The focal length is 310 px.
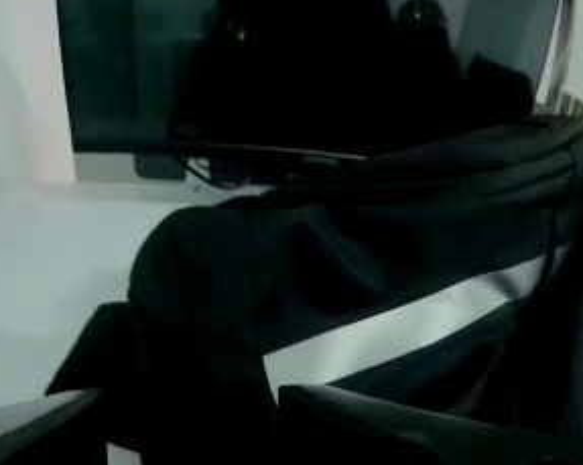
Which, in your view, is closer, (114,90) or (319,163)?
(114,90)

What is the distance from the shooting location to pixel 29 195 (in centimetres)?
40.5

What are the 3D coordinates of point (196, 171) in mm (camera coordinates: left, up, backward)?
(126, 84, -398)

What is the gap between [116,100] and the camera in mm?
285

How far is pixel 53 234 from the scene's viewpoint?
0.33 m

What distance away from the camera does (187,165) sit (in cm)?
38.3

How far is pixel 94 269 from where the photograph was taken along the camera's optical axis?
293mm

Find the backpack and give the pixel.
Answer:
[382, 271]

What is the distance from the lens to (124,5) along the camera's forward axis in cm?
23.6

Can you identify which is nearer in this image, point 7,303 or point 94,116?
point 7,303

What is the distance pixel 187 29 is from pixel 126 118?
0.12 metres

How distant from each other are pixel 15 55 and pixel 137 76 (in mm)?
386

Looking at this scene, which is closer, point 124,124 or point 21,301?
point 21,301

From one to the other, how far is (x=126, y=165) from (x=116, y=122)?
180 millimetres

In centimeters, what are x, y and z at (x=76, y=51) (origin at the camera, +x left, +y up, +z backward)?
(21.2, 20.1, -24.3)

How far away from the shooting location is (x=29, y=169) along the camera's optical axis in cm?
47.1

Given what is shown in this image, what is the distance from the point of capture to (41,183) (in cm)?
44.3

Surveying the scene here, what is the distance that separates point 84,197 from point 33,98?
300mm
